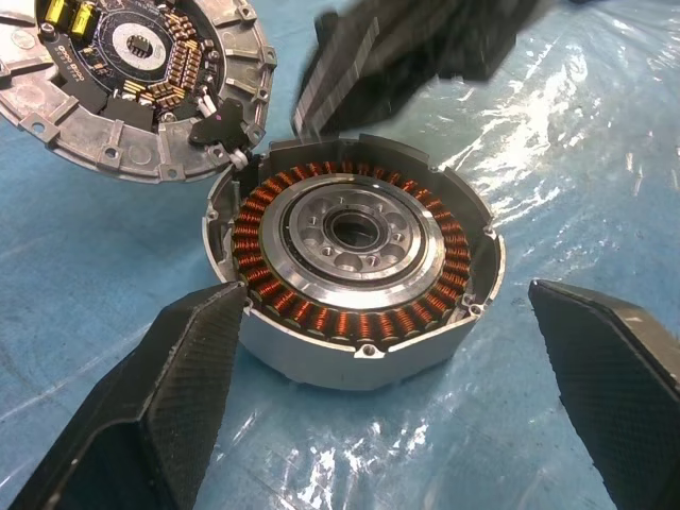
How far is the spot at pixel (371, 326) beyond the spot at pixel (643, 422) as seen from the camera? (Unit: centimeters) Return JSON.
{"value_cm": 5.1}
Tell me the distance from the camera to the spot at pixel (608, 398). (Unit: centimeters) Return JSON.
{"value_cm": 7.3}
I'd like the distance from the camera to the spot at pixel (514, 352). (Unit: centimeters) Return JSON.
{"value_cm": 15.3}
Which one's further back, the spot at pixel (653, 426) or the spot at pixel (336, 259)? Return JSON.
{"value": "spot at pixel (336, 259)"}
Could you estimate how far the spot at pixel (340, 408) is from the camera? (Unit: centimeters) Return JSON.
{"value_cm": 13.2}
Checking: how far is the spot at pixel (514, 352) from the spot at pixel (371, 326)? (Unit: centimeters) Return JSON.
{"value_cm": 6.9}
